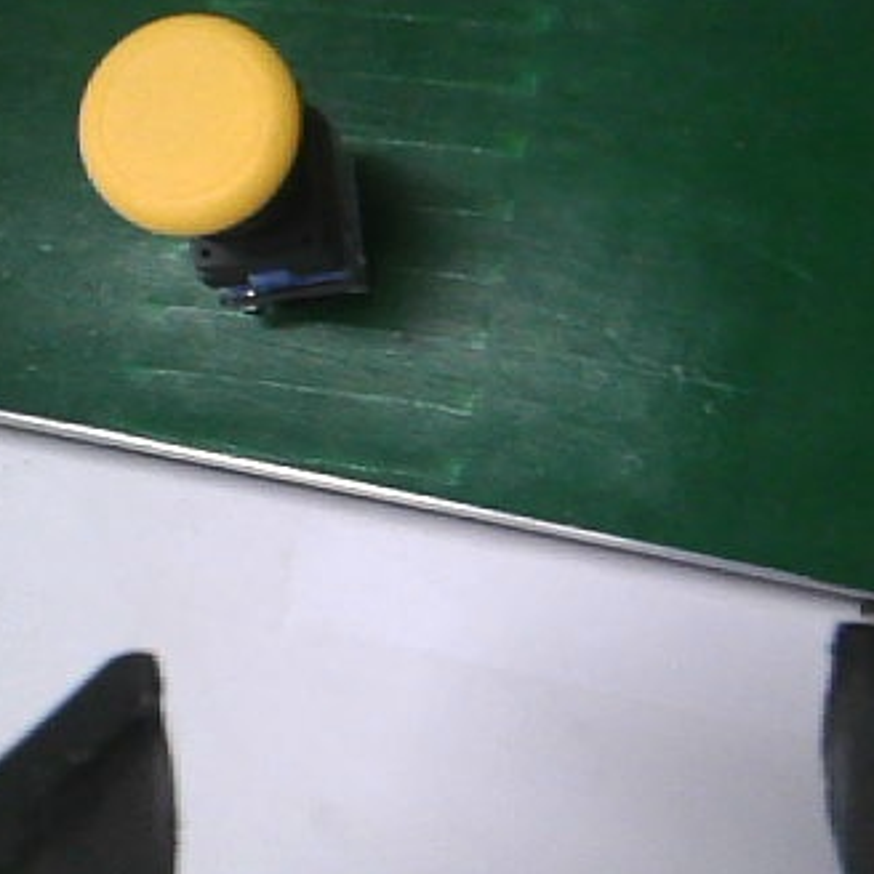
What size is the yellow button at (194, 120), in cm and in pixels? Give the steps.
True span ≈ 3.8 cm
Opposite edges: (111, 204), (269, 46)
Apparent span = √((269 − 111)² + (204 − 46)²) = 223 px
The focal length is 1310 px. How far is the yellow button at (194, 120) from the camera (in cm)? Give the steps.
Distance = focal length × true span / apparent span = 1310 × 3.8 / 223 = 22.3 cm
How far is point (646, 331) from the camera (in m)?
0.28
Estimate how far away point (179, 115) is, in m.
0.22
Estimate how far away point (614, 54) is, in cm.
29.2
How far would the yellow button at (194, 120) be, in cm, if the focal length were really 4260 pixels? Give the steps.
Distance = focal length × true span / apparent span = 4260 × 3.8 / 223 = 72.6 cm
